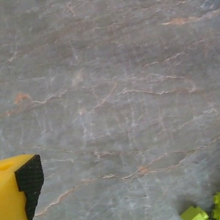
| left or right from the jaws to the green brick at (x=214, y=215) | Right. |
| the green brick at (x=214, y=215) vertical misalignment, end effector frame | Down 195 millimetres. |
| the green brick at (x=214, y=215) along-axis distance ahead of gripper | 116 millimetres. |
